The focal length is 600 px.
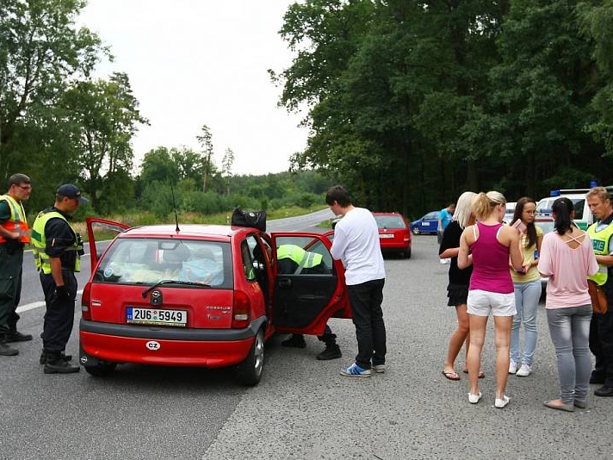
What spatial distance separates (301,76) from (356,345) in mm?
38577

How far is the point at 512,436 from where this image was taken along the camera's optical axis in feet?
13.9

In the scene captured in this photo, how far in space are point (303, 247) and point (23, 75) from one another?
36197mm

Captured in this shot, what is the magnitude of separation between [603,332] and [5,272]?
6.09m

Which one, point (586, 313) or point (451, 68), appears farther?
point (451, 68)

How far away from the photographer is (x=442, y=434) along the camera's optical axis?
4.26m

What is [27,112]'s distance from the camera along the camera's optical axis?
36.9 metres

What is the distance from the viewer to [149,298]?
5.17m

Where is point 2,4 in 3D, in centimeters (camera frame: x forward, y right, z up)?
(3583, -1793, 1326)

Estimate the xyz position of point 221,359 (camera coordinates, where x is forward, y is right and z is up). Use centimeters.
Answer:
(510, -71, -109)

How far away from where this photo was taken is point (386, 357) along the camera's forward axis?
21.5 feet

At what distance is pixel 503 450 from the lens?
3.97 meters

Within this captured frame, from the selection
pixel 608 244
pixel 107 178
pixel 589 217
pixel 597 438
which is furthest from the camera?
pixel 107 178

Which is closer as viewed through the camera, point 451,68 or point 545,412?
point 545,412

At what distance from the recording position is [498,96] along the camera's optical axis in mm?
30409

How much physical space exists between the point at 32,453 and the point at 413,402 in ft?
9.39

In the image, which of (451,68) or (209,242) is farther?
(451,68)

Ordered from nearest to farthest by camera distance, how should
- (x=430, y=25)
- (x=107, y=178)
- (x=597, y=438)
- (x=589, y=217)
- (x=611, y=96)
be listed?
(x=597, y=438)
(x=589, y=217)
(x=611, y=96)
(x=430, y=25)
(x=107, y=178)

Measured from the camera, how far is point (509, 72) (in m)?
30.2

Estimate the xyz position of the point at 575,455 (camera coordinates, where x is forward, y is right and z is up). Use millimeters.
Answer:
(3892, 1743, -1459)

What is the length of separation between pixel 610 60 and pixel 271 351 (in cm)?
2024

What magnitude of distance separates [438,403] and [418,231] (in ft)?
96.6

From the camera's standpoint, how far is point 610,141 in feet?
69.0
